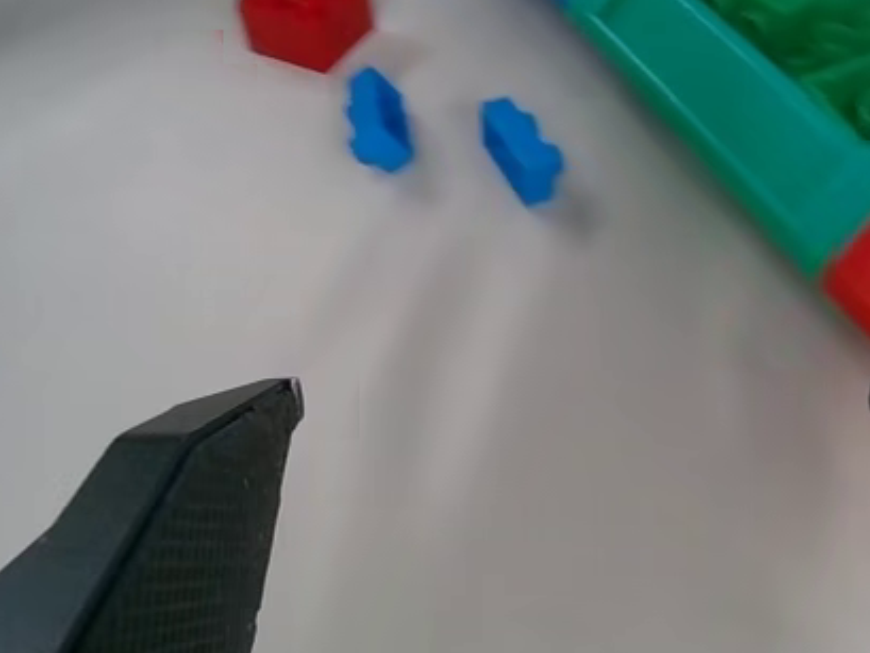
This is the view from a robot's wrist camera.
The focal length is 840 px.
Input: When pixel columns are numbered from the right, which object has the smaller column index, the red block at pixel (305, 11) or the green block at pixel (868, 90)?
Output: The green block.
Input: Dragging the mouse pointer from the blue block at pixel (528, 160) to the green block at pixel (868, 90) in this image, which way would it move, right or left?
Output: Right.
Input: To push the red block at pixel (305, 11) away from the blue block at pixel (528, 160), which side of the red block at pixel (305, 11) does my hand go on, right or left, from the camera's view?
Output: Right.
